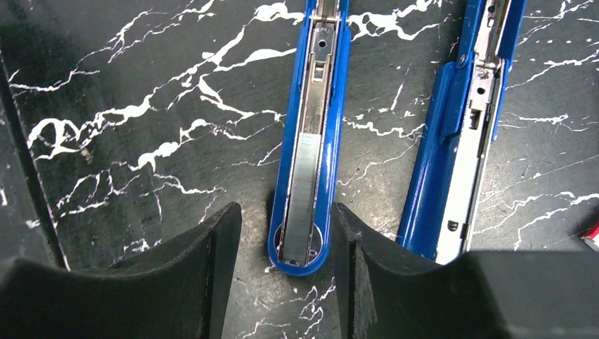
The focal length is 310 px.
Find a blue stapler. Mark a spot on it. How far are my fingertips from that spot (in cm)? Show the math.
Where the fingertips would meet: at (283, 209), depth: about 14.9 cm
Blue stapler: at (460, 132), depth: about 15.7 cm
Forward = object depth - fingertip depth = 15.7 - 14.9 = 0.8 cm
Right of the fingertips: about 9.1 cm
Down from the fingertips: about -3.8 cm
Distance = sqrt(forward^2 + right^2 + down^2) = sqrt(0.8^2 + 9.1^2 + (-3.8)^2) = 9.9 cm
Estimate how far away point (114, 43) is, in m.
0.20
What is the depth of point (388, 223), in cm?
18.5
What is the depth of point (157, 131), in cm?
19.9
